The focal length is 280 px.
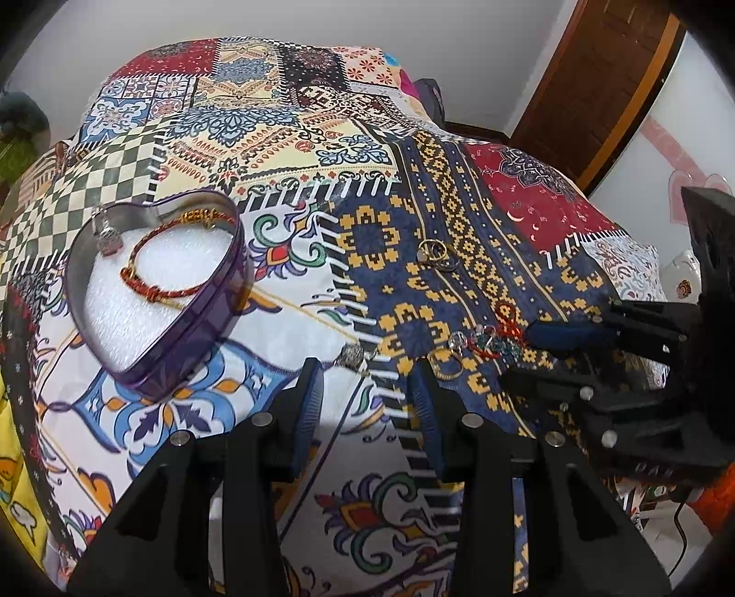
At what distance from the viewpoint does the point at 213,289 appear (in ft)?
0.327

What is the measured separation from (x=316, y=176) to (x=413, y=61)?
1.545 m

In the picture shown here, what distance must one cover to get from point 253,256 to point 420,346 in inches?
3.97

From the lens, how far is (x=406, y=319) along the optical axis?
143mm

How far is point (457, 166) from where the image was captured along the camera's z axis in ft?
0.694

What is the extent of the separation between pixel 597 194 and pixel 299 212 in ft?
4.025

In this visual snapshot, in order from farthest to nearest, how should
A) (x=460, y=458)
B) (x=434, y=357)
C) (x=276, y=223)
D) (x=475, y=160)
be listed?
(x=475, y=160), (x=276, y=223), (x=434, y=357), (x=460, y=458)

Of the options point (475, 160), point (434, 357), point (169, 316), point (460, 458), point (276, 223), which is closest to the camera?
point (460, 458)

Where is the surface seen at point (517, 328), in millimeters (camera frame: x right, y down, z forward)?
(95, 21, 163)

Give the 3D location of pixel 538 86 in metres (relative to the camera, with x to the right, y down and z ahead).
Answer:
(1.171, -1.447, 1.269)

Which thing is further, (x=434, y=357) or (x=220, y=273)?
(x=434, y=357)

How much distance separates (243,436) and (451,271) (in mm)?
155

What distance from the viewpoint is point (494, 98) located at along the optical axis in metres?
1.452

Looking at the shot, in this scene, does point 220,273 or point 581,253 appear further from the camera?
point 581,253

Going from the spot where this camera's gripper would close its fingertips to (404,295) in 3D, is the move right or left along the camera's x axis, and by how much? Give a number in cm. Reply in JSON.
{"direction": "right", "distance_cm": 2.0}

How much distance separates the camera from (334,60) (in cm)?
45.9

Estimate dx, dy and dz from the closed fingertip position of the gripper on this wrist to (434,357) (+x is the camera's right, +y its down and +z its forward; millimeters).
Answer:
(33, -4, 5)

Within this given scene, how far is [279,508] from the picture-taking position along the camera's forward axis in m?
0.080

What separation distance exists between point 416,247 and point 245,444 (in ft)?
0.499

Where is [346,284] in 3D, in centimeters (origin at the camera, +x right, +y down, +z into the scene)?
(-1.2, -0.6, 15.4)

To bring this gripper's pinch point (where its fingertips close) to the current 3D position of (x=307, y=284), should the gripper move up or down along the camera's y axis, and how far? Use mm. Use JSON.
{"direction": "up", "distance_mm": 41}

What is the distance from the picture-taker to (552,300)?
0.160 m

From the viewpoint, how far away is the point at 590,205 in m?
0.235

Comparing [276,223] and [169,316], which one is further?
[276,223]

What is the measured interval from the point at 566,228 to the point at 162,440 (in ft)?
0.924

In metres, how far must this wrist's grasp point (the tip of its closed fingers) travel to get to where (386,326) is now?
0.023

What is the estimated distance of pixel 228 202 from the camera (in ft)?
0.395
